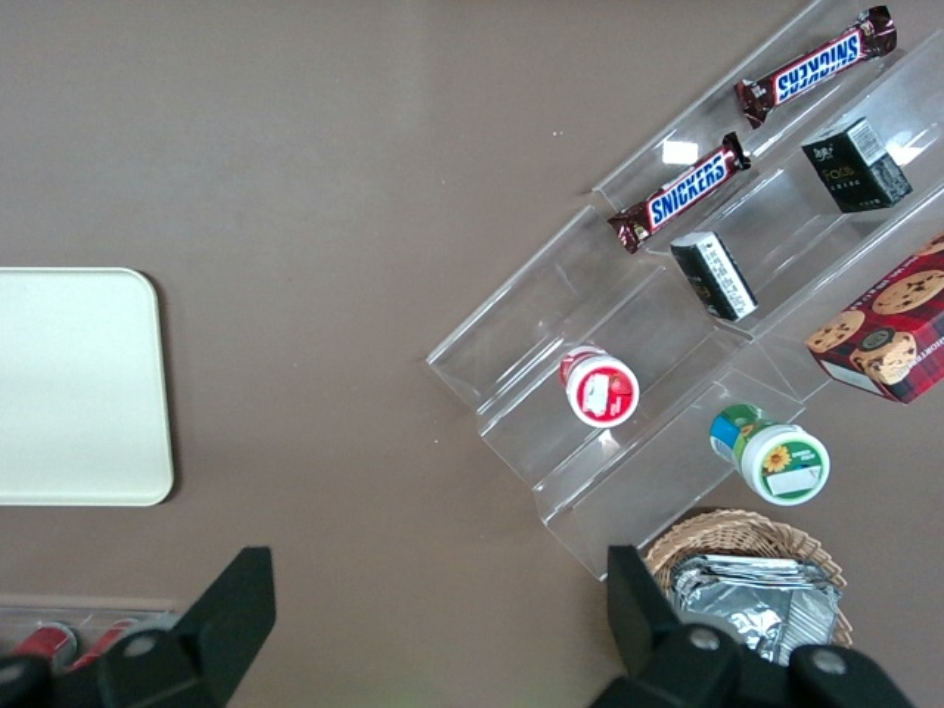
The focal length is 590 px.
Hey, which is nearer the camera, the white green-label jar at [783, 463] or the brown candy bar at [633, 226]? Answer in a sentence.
Of the white green-label jar at [783, 463] and the brown candy bar at [633, 226], the lower depth value goes to the white green-label jar.
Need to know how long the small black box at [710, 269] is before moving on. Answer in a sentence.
Taking its longest dimension, the small black box at [710, 269] measures about 7.5 centimetres.
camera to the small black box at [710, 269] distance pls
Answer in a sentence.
The range from the camera to the small black box at [710, 269] is 42.9 centimetres.
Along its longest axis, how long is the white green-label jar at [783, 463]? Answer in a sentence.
In real life, the white green-label jar at [783, 463] is about 8.1 centimetres long.
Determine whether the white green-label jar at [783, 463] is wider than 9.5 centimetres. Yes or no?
No.
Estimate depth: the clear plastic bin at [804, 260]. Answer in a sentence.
Along the camera's viewing axis, the clear plastic bin at [804, 260] is 58.6 centimetres out.
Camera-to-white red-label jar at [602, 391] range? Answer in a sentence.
The z-distance from the camera to the white red-label jar at [602, 391] is 41.0 centimetres.
